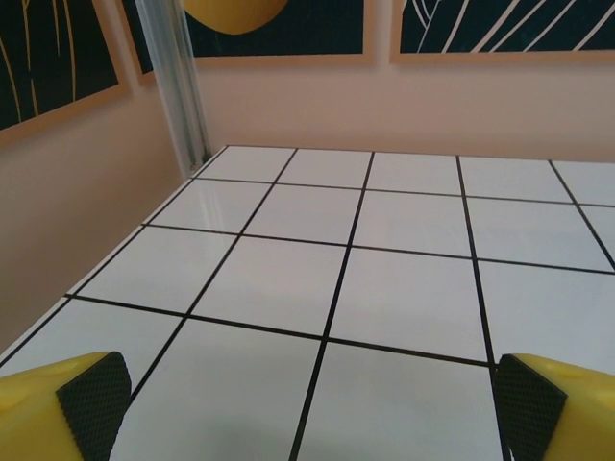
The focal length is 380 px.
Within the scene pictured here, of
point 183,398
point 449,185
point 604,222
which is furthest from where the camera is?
point 449,185

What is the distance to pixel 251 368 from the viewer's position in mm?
230

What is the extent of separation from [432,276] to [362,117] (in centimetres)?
25.6

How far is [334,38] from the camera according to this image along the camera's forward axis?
1.408 feet

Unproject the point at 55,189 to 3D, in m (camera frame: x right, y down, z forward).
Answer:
(-0.219, -0.038, 0.329)

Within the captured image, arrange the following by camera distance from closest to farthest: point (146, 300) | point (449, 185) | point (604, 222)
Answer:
point (146, 300) < point (604, 222) < point (449, 185)

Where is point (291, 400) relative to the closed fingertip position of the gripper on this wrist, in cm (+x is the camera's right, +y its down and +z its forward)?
(-0.9, 5.9, 11.7)

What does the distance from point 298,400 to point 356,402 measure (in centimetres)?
3.2

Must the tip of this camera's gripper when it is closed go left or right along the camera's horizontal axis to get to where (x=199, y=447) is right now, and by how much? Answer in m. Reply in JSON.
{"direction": "left", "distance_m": 0.056}

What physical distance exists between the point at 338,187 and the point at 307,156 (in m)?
0.09

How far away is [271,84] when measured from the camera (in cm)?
47.4

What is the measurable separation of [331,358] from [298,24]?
37.2 cm

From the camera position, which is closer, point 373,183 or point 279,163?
point 373,183

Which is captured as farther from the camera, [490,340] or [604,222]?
[604,222]

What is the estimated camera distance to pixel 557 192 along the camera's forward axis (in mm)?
371

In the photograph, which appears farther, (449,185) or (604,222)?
(449,185)

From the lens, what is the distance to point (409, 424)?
19.6 cm

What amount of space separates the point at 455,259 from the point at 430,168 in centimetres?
16.2

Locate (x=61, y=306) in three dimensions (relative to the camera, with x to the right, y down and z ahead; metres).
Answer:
(-0.184, 0.056, 0.284)

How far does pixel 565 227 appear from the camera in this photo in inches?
12.78

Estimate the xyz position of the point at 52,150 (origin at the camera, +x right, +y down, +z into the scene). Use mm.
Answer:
(-220, -72, 326)

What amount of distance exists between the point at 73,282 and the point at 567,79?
1.745 ft

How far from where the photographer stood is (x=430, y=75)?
1.400 ft

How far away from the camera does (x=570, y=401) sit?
0.224 feet

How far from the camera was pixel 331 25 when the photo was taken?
16.65 inches

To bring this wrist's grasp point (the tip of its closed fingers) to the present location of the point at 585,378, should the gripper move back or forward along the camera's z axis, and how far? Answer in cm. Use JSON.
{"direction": "back", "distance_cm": 1.9}

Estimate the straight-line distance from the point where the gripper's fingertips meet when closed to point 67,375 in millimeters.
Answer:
53
